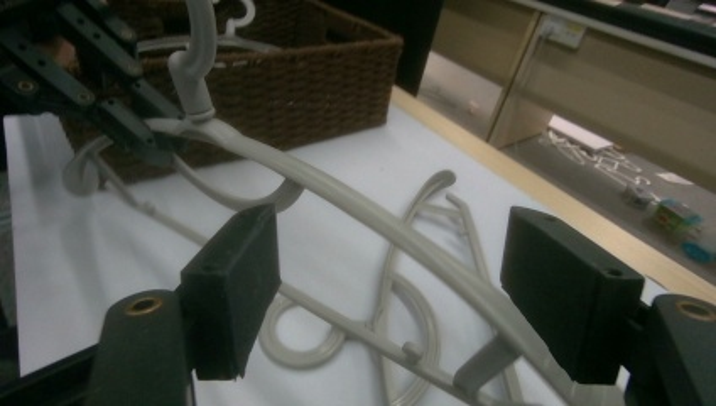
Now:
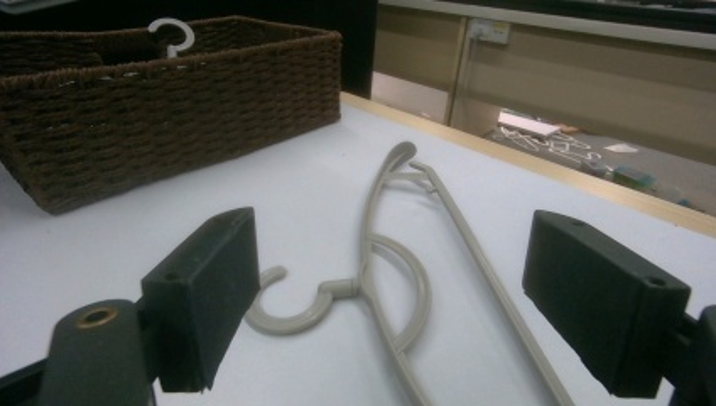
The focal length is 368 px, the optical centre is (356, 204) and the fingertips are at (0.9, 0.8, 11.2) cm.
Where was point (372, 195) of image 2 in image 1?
[403, 223]
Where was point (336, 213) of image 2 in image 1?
[364, 239]
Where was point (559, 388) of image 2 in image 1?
out of view
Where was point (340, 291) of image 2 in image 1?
[353, 332]
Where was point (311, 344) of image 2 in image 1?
[320, 381]
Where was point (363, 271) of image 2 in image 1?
[378, 314]
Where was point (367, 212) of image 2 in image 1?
[393, 245]
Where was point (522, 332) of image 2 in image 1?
out of view
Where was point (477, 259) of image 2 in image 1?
[490, 313]
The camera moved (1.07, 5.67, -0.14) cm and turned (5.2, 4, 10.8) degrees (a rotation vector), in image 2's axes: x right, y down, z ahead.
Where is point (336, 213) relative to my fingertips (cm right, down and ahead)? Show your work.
Same point in image 1: (364, 239)
Lens distortion: small
With the camera's turn undone = (364, 239) rotated by (-5.2, -4, -10.8) degrees = (348, 273)
Disparity in y = 273 - 213 = 60 px
Pixels from centre = 273 - 204 = 69 px
Depth = (focal length · move down - pixels from centre · move ahead) / disparity = (368 · 5.67 - 69 · (-0.14)) / 60 = (2086.56 - (-9.66)) / 60 = 2096.22 / 60 = 34.9 cm
Right of the camera = (x - centre x) · depth / focal length = (336 - 356) · 34.9 / 368 = -1.9 cm
Down from the camera = (y - centre y) · depth / focal length = (213 - 204) · 34.9 / 368 = 0.9 cm
Offset = (right, down, depth) - fingertips = (-1.9, 0.9, 34.9) - (0.9, 0.8, 11.2) = (-2.8, 0.1, 23.7) cm
Between the fingers? no
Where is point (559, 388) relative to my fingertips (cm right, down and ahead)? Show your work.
Same point in image 1: out of view, so can't triangulate
Depth ≈ 20.7 cm
Right of the camera ≈ 11.6 cm
Down from the camera ≈ 10.5 cm
Offset = (right, down, depth) - fingertips = (11.6, 10.5, 20.7) - (0.9, 0.8, 11.2) = (10.7, 9.7, 9.5) cm
Between the fingers? no
